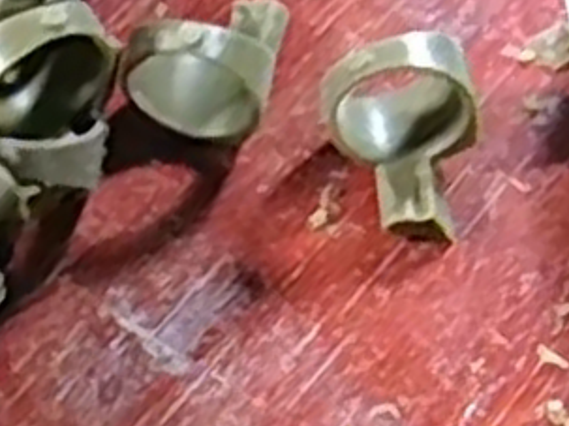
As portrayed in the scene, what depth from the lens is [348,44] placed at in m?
0.245

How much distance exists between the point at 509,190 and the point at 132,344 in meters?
0.072

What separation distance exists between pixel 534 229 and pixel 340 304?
0.121ft

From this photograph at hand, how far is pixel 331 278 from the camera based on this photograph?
8.90 inches

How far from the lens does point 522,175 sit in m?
0.232

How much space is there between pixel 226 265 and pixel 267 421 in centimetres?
2.9

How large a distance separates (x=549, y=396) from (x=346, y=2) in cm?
8.4

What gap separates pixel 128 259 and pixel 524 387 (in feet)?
0.238

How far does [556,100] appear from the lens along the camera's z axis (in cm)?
23.6

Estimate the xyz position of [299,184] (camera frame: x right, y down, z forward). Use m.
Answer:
(0.003, -0.005, 0.234)

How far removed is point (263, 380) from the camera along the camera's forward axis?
21.9cm

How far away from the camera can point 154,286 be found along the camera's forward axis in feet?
0.745

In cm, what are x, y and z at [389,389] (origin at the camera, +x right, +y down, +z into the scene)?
(1.8, 3.0, 21.8)

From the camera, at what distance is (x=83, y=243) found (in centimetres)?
23.1

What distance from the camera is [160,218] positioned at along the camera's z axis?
23.2 cm

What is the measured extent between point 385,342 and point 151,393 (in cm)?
4.1

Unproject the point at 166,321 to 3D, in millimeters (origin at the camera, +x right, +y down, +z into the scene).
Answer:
(-20, 19, 224)

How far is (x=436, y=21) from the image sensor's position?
9.62 inches
